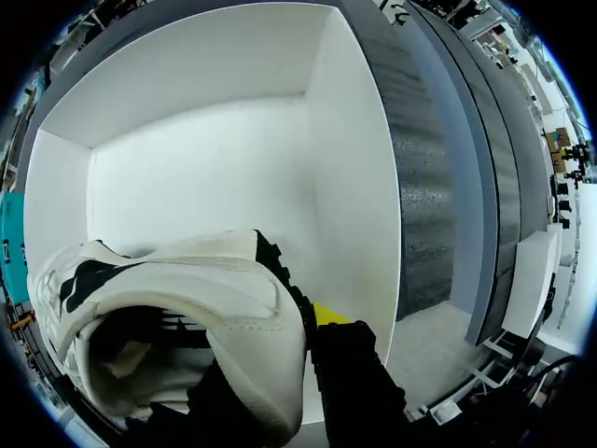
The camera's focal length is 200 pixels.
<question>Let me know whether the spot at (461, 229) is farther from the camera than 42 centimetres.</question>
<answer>No.</answer>
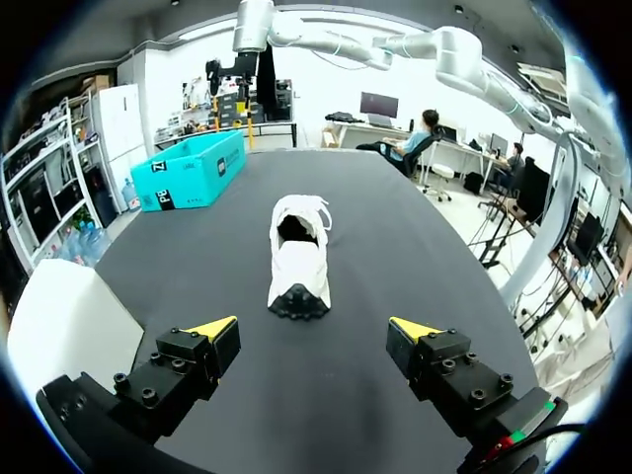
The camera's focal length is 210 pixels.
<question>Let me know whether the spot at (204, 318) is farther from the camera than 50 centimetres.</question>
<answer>No.</answer>
